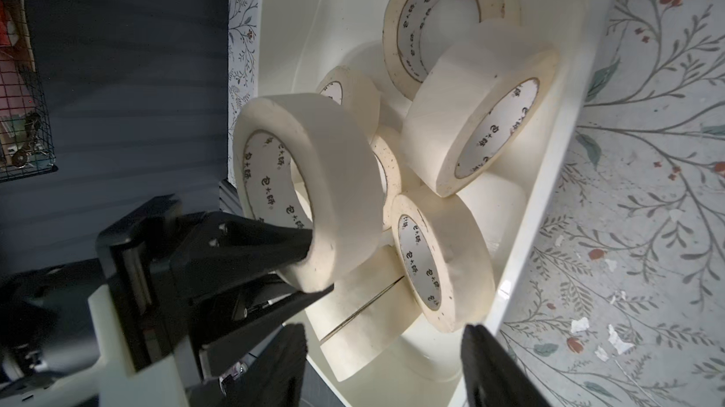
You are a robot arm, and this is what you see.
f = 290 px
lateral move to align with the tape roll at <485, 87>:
0.051 m to the right
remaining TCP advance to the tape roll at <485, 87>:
0.096 m
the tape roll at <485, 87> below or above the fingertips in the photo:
above
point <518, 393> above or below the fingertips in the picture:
below
